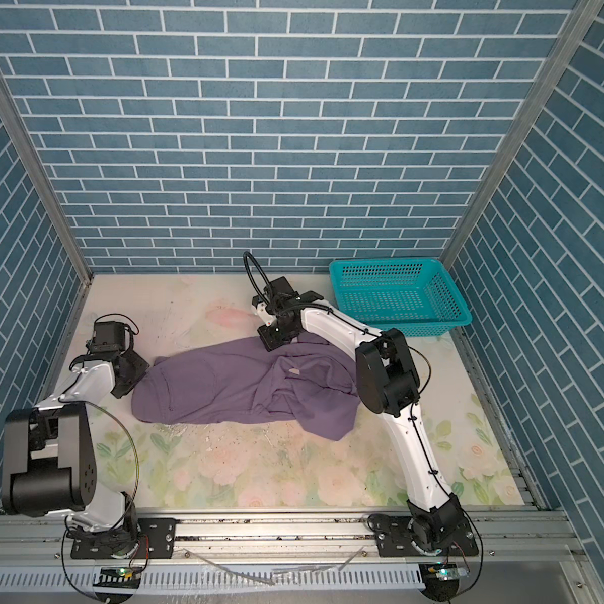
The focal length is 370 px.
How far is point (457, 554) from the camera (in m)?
0.732
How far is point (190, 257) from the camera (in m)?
1.230
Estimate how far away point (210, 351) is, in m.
1.032
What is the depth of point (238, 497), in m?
0.807
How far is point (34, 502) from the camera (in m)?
0.441
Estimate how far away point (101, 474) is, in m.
0.836
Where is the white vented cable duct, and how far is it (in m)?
(52, 582), 0.711 m
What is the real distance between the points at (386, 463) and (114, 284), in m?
0.963
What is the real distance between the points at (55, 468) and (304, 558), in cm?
54.2
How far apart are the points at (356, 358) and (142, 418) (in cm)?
54.3
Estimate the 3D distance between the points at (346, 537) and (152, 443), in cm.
47.1
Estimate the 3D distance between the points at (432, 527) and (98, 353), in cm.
69.1
